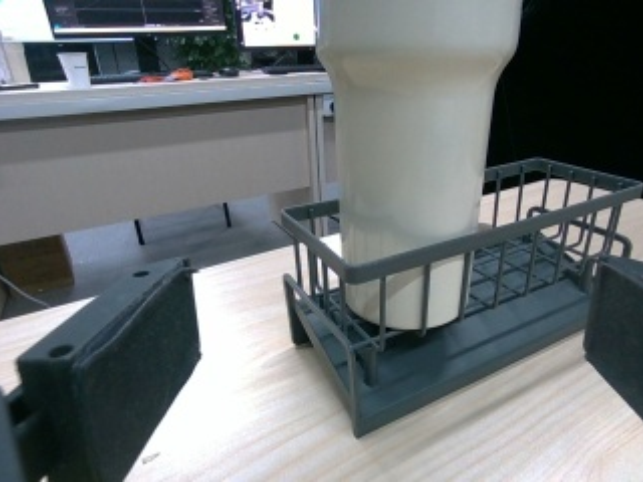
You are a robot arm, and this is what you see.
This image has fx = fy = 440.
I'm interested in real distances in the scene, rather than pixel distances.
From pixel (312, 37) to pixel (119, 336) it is 2.04 m.
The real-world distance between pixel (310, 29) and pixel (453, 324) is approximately 1.88 m.
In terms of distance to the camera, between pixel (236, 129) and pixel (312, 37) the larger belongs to pixel (312, 37).
